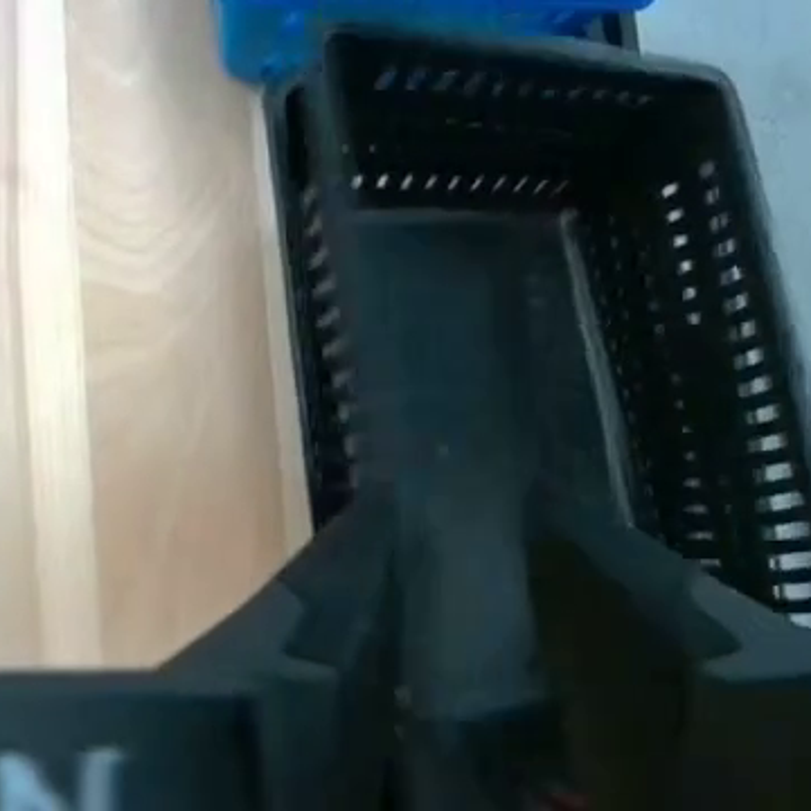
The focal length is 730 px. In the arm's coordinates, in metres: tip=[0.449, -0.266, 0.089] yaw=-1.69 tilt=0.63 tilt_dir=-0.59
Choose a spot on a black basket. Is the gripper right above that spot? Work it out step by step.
Black basket: at (471, 125)
Going straight down, the gripper lands at: (326, 537)
Error right in the image ≈ 0.026 m
Error up in the image ≈ 0.101 m
Image right, in the arm's axes = (cos(yaw), sin(yaw)) = (cos(-1.69), sin(-1.69)) = (-0.119, -0.993)
Image up, in the arm's axes = (-sin(yaw), cos(yaw)) = (0.993, -0.119)
Move = error right × image right + error up × image up = 0.026 × (-0.119, -0.993) + 0.101 × (0.993, -0.119) = (0.097, -0.038) m
Goal = tip + move = (0.449, -0.266) + (0.097, -0.038) = (0.546, -0.304) m
Length of the move = √(0.097² + (-0.038)²) = 0.104 m
Lined up (within 0.02 m)? 0.104 ≥ 0.02, so no
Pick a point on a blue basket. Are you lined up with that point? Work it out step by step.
Blue basket: at (266, 46)
Going straight down, the gripper lands at: (326, 537)
Error right in the image ≈ -0.023 m
Error up in the image ≈ 0.123 m
Image right, in the arm's axes = (cos(yaw), sin(yaw)) = (cos(-1.69), sin(-1.69)) = (-0.119, -0.993)
Image up, in the arm's axes = (-sin(yaw), cos(yaw)) = (0.993, -0.119)
Move = error right × image right + error up × image up = -0.023 × (-0.119, -0.993) + 0.123 × (0.993, -0.119) = (0.125, 0.008) m
Goal = tip + move = (0.449, -0.266) + (0.125, 0.008) = (0.574, -0.258) m
Length of the move = √(0.125² + 0.008²) = 0.125 m
Lined up (within 0.02 m)? 0.125 ≥ 0.02, so no
